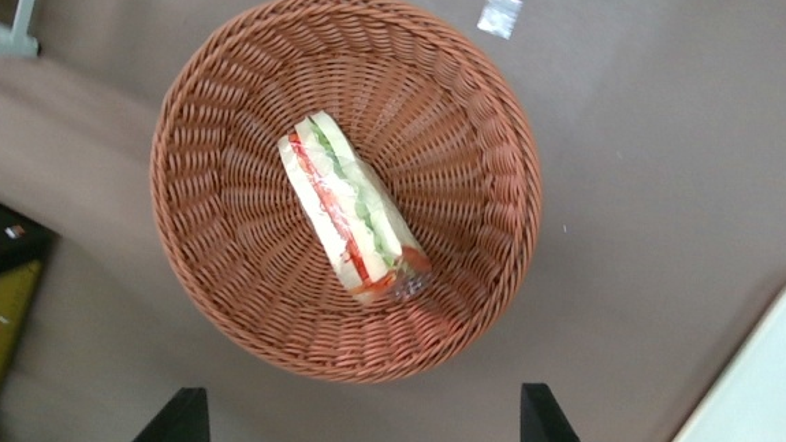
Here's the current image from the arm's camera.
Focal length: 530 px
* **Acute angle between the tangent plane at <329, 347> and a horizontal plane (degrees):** 61
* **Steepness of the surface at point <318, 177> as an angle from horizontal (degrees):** 42
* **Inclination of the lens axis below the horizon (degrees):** 74
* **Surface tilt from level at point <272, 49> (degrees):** 62
